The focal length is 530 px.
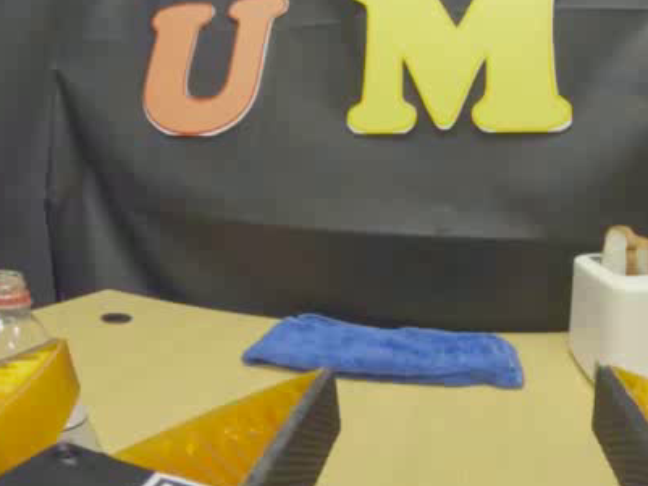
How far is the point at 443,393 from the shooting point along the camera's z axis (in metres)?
0.60

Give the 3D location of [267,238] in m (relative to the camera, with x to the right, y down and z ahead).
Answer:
(-0.099, -0.007, 0.887)

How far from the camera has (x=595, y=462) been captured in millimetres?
398

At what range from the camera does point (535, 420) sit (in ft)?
1.65

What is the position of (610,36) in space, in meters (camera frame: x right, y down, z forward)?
(0.406, -0.337, 0.600)

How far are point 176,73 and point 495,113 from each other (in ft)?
2.04

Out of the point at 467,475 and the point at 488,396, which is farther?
the point at 488,396

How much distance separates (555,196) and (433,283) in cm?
24.6

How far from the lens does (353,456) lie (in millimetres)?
472

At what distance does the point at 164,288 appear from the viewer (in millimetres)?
1023

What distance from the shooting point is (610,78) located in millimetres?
614

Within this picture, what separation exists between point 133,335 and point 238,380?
0.24 m

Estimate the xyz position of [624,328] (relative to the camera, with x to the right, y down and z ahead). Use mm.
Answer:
(313, 120, 481)

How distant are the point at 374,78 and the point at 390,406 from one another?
56.0cm

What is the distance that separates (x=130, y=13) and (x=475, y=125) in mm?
818

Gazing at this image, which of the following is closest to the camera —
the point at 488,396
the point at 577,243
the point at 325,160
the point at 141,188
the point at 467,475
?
the point at 467,475

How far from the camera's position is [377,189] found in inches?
31.68

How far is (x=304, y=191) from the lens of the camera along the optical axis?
852 millimetres

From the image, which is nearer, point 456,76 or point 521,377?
point 521,377

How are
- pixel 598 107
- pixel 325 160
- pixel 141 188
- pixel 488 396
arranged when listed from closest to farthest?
1. pixel 488 396
2. pixel 598 107
3. pixel 325 160
4. pixel 141 188

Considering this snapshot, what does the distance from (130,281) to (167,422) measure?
0.60m

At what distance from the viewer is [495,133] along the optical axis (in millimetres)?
716

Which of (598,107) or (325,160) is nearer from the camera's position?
(598,107)
